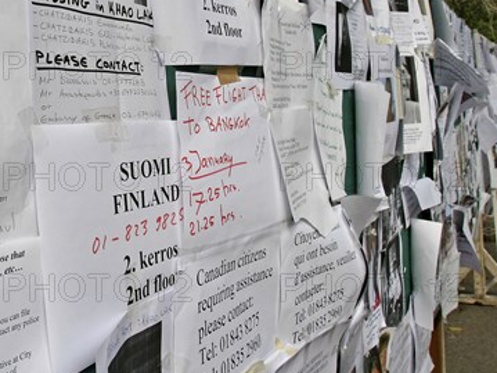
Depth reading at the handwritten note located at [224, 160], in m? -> 1.094 m.
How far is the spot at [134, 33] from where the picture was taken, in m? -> 0.958 m.
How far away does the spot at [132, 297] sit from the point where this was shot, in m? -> 0.939 m.
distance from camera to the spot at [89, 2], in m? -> 0.900 m.
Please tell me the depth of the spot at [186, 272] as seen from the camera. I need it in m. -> 1.021 m.
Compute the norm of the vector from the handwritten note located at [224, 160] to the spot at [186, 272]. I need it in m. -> 0.140 m.
